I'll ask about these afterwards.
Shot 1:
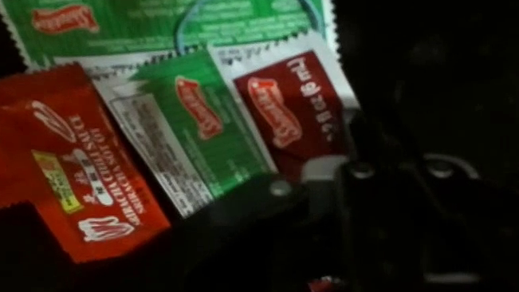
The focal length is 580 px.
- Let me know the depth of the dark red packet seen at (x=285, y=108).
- 17.0 centimeters
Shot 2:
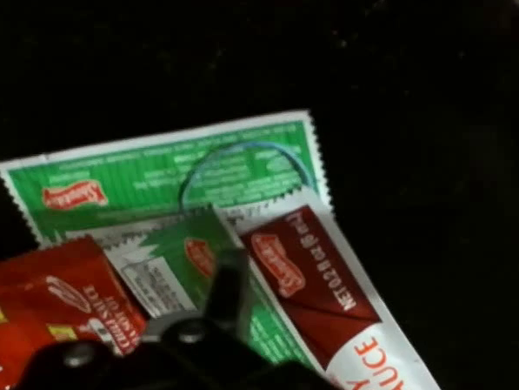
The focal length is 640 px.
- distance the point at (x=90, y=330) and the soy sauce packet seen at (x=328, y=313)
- 8.1 centimeters
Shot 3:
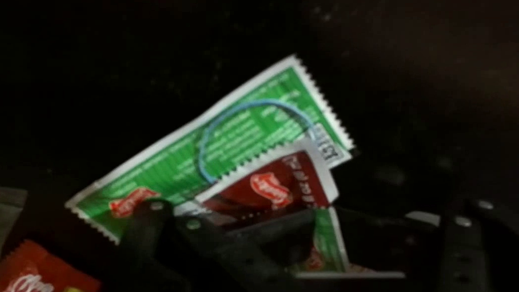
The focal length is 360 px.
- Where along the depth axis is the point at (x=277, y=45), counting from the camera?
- 10.6 centimeters
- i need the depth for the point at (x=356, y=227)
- 13.0 centimeters
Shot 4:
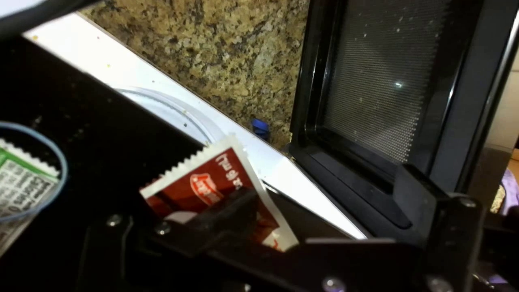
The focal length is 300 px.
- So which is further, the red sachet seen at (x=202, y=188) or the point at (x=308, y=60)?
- the point at (x=308, y=60)
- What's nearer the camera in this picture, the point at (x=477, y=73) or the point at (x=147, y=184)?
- the point at (x=147, y=184)
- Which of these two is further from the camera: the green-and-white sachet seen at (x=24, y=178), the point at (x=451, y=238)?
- the green-and-white sachet seen at (x=24, y=178)
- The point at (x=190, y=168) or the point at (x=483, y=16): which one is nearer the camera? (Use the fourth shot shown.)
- the point at (x=190, y=168)
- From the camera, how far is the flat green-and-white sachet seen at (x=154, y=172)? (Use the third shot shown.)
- 12.3 centimeters
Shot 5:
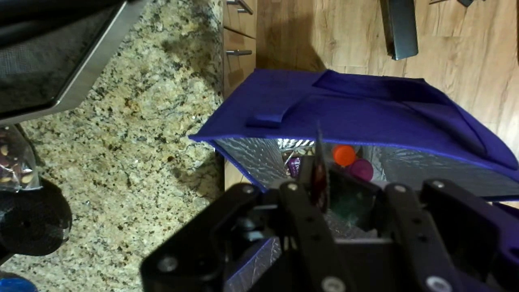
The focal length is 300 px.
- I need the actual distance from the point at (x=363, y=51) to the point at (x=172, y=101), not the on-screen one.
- 97.4 centimeters
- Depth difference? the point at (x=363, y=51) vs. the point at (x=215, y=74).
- 77.2 centimeters
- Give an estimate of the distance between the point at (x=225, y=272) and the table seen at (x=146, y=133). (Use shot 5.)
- 37.7 centimeters
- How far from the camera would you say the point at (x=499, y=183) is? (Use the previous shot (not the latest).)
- 17.9 centimeters
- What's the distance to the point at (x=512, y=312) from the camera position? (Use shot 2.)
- 20.0 centimeters
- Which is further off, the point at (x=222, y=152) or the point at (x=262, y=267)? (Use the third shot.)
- the point at (x=222, y=152)
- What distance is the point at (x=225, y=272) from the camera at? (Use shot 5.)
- 9.8 centimeters
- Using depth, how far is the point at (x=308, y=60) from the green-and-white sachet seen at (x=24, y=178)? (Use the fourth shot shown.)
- 33.0 centimeters
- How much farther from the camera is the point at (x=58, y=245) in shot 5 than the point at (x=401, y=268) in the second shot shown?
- 29.1 centimeters
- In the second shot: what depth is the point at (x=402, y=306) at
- 20.4 centimeters
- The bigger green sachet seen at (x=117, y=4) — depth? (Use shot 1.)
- 16.0 centimeters
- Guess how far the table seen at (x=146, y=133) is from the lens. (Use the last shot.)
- 43.6 centimeters
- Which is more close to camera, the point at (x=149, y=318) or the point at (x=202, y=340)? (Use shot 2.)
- the point at (x=202, y=340)
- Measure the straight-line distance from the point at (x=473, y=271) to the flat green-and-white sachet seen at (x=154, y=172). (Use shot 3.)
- 9.7 centimeters
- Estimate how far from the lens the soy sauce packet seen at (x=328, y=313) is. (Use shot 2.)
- 20.6 centimeters
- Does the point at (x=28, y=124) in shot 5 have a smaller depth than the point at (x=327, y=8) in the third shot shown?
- no
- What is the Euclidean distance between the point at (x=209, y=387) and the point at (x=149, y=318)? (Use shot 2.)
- 12.4 centimeters
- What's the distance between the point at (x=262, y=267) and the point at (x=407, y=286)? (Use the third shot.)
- 3.4 centimeters
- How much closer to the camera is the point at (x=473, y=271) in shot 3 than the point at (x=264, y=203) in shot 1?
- 2.5 centimeters
